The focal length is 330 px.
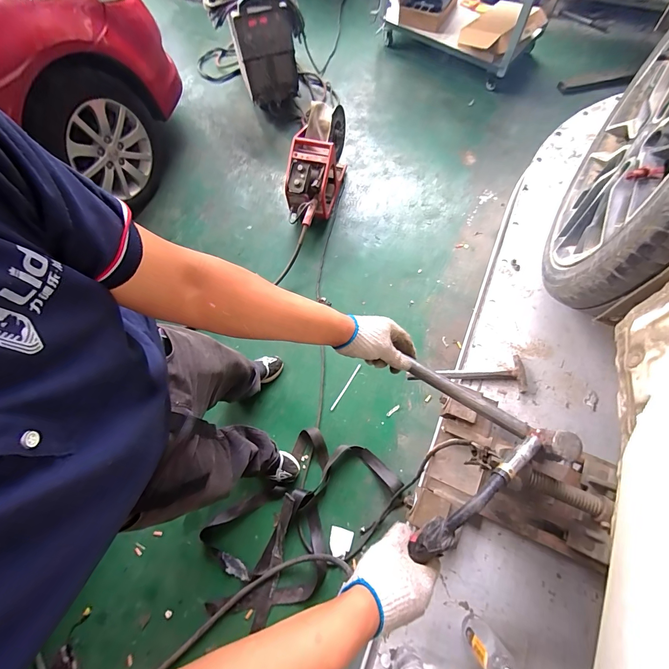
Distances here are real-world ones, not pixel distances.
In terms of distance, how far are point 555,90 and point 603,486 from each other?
2.318 metres

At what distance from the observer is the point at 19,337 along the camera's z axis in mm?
212

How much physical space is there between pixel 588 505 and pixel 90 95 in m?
2.189

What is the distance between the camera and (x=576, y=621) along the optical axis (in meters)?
0.673

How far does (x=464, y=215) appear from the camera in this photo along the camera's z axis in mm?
1681

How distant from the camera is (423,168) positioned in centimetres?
184.9

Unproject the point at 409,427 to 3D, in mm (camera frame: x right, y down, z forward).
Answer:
(308, 381, 1332)

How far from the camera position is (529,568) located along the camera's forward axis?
71.1 cm

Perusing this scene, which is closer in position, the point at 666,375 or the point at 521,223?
the point at 666,375

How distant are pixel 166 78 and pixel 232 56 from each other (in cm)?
68.6

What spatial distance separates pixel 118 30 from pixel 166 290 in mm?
1869

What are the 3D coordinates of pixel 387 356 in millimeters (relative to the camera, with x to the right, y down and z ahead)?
(89, 36, 539)

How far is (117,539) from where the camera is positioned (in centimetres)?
122.9

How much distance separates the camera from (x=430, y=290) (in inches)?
60.18

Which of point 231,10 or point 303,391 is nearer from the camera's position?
point 303,391

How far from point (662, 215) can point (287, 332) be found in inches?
21.91

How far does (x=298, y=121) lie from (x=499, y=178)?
48.03 inches

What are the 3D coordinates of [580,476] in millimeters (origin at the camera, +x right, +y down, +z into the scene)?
(421, 243, 558)

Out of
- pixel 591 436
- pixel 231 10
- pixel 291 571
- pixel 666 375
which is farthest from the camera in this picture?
pixel 231 10

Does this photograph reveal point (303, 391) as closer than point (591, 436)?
No

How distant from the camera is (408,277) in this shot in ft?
5.134

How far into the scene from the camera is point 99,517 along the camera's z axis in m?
0.270

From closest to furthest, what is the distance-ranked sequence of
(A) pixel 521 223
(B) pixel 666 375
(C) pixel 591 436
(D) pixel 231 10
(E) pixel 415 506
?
1. (B) pixel 666 375
2. (E) pixel 415 506
3. (C) pixel 591 436
4. (A) pixel 521 223
5. (D) pixel 231 10
